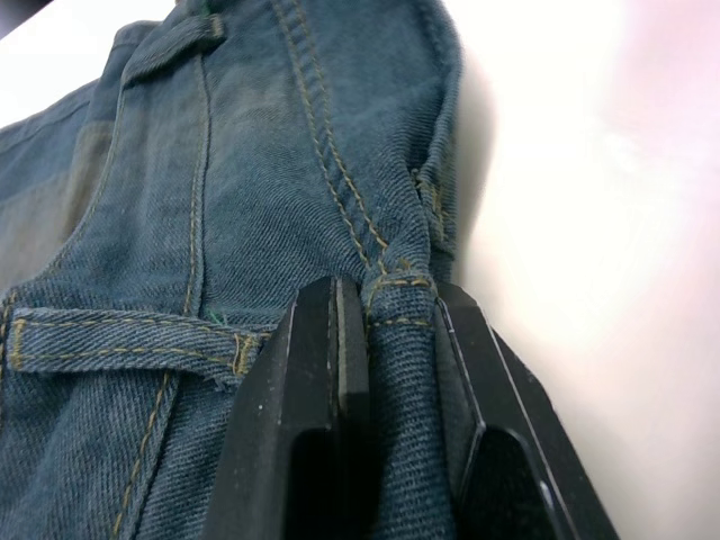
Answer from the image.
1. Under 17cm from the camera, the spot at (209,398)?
yes
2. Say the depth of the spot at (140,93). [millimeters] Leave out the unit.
199
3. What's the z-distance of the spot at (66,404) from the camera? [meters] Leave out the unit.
0.099
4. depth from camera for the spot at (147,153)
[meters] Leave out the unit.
0.172
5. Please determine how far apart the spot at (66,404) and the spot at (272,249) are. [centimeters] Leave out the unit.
5.8
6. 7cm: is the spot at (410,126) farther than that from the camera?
yes
